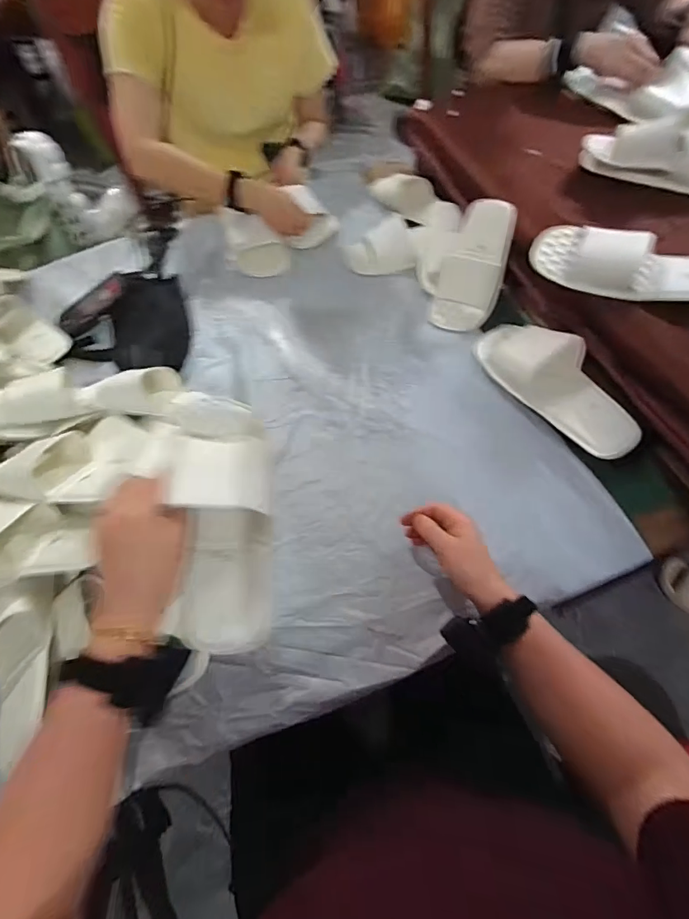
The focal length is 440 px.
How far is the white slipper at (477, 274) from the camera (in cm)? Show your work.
Edges: (487, 199), (457, 333)
Real size across the view ≈ 23.3 cm
Size in the image = sqrt((487 - 457)^2 + (333 - 199)^2) = 137 px
Depth = focal length * real size / size in the image = 440 * 23.3 / 137 = 74.8 cm
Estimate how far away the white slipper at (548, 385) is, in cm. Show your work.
Edges: (487, 331), (639, 444)
Real size across the view ≈ 27.7 cm
Size in the image = sqrt((639 - 487)^2 + (444 - 331)^2) = 189 px
Depth = focal length * real size / size in the image = 440 * 27.7 / 189 = 64.5 cm
